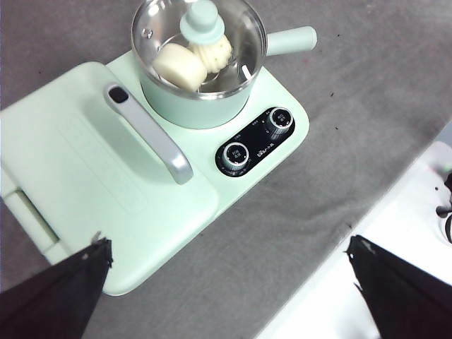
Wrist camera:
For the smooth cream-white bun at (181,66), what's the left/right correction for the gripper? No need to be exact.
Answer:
It comes to 59mm to the left.
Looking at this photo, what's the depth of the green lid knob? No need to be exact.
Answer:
Around 338mm.
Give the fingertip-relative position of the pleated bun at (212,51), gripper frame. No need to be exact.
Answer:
About 23mm to the left, 69mm up and 293mm forward.
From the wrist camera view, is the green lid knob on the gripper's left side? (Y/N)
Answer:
Y
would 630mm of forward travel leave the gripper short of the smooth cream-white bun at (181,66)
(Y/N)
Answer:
N
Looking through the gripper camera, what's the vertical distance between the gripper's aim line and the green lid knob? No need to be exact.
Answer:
Estimate: 97mm up.
